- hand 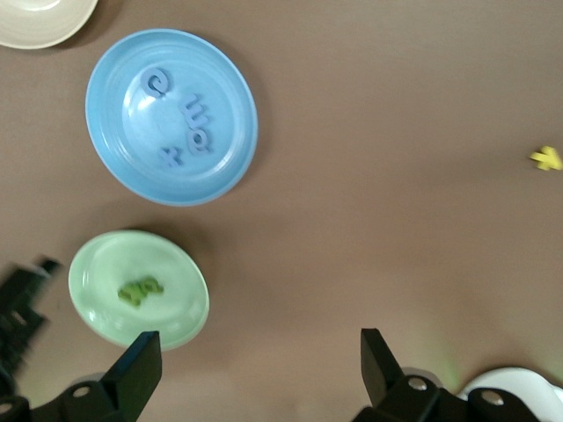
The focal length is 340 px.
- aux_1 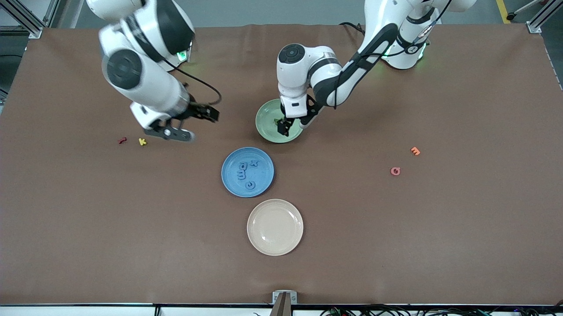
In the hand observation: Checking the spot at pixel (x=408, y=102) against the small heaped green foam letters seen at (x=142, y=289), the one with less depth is the spot at pixel (x=408, y=102).
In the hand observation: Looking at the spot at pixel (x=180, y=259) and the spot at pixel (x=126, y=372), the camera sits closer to the spot at pixel (x=126, y=372).
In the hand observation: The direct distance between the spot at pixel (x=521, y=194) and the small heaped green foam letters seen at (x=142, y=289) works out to 21 inches.
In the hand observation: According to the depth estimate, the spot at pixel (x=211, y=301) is 20 inches from the camera.
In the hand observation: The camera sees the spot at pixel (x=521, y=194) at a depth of 17 inches.
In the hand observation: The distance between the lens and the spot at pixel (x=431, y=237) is 18 inches.
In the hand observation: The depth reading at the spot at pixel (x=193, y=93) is 16 inches.
